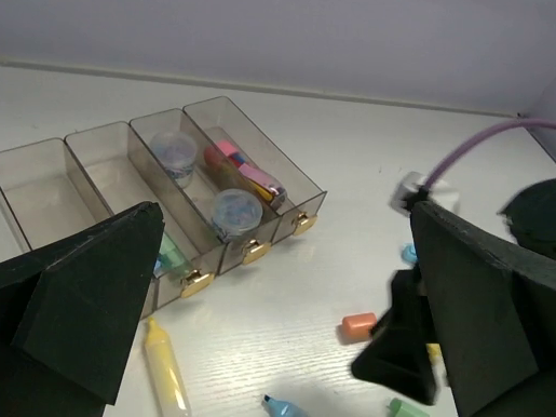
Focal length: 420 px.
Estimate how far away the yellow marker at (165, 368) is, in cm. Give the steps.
Physical size: about 2.5 cm
Edges: (150, 372), (177, 365)
Apparent size = sqrt((177 - 150)^2 + (372 - 365)^2) = 28 px
Distance = focal length * physical size / apparent size = 420 * 2.5 / 28 = 37.5 cm
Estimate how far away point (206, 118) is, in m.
0.64
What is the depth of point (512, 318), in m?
0.08
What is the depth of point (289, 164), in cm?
57.4
